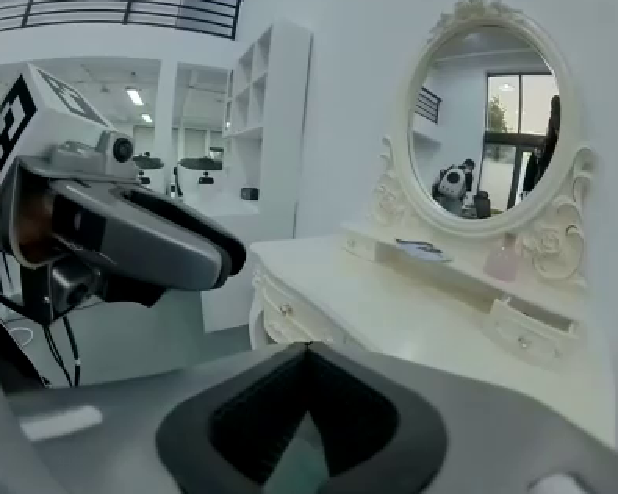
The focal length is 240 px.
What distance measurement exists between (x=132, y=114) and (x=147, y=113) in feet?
1.049

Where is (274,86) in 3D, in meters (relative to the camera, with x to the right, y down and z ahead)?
(-0.191, -0.876, 1.120)

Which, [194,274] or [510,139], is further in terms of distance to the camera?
[510,139]

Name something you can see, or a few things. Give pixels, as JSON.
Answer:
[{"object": "railed balcony", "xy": [105, 2]}, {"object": "oval mirror", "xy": [485, 130]}]

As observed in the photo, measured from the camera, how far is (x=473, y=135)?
54.9cm

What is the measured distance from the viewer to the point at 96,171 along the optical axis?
117 mm

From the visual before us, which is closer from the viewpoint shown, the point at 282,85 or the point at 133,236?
the point at 133,236

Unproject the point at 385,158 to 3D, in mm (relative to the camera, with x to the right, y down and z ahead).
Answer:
(269, -306, 766)

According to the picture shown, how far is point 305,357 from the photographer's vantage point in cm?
10.5

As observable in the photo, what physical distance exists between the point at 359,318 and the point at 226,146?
1950 mm

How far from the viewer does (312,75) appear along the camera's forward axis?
1168mm

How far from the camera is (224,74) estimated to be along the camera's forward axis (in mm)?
2797

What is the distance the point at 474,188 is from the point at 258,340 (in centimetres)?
86.6

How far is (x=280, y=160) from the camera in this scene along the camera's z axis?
129.0 centimetres

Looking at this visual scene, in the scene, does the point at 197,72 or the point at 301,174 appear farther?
the point at 197,72

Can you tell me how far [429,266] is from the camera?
0.619 meters

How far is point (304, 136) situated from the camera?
1.310 meters

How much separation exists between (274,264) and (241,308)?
0.947 m
